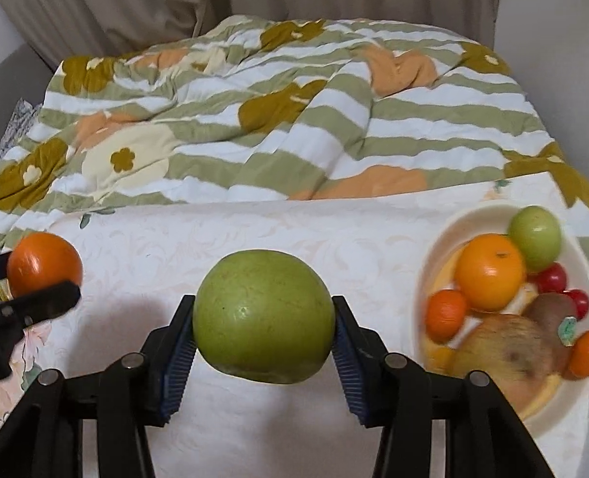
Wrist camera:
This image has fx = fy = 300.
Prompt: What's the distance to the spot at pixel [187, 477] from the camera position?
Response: Around 165 millimeters

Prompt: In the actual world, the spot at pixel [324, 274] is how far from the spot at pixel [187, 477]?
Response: Around 204 millimeters

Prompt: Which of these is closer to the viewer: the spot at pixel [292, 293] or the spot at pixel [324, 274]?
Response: The spot at pixel [292, 293]

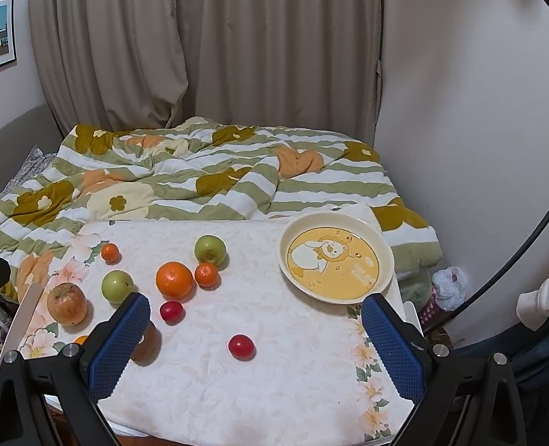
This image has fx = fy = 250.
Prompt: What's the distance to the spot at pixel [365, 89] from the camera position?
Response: Around 1262 millimeters

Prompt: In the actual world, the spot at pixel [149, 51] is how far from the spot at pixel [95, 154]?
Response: Around 630 millimeters

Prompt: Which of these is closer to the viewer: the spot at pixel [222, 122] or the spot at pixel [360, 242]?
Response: The spot at pixel [360, 242]

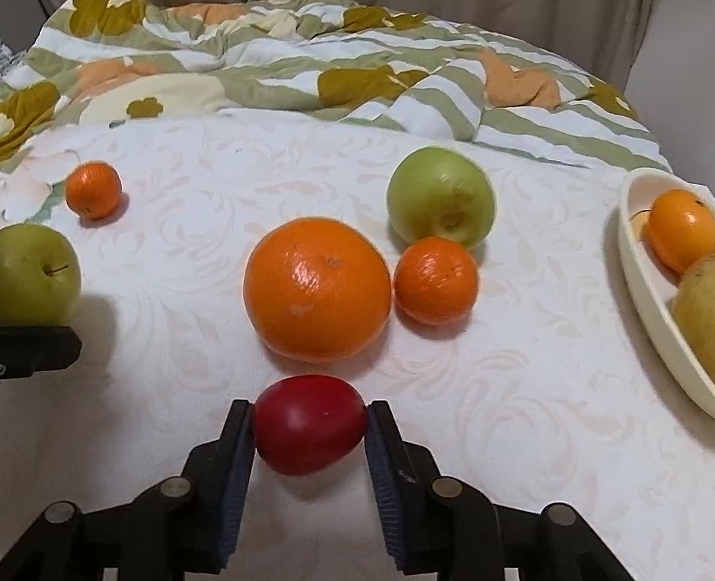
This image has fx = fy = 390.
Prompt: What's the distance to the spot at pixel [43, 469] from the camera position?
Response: Around 116 millimeters

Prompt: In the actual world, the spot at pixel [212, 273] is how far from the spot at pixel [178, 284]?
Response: Around 18 millimeters

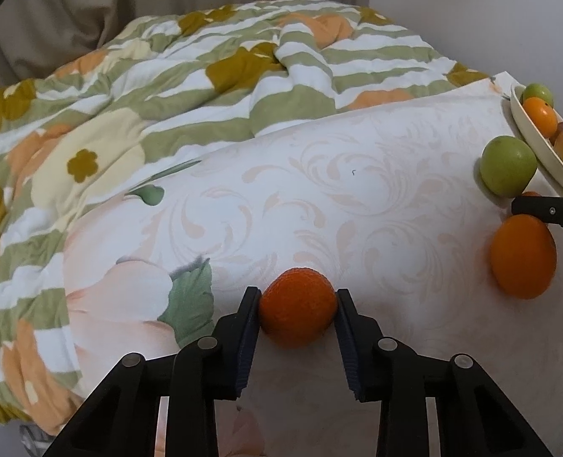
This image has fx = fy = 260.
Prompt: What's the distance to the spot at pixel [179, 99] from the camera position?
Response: Around 435 millimeters

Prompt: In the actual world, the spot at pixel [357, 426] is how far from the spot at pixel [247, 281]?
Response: Around 97 millimeters

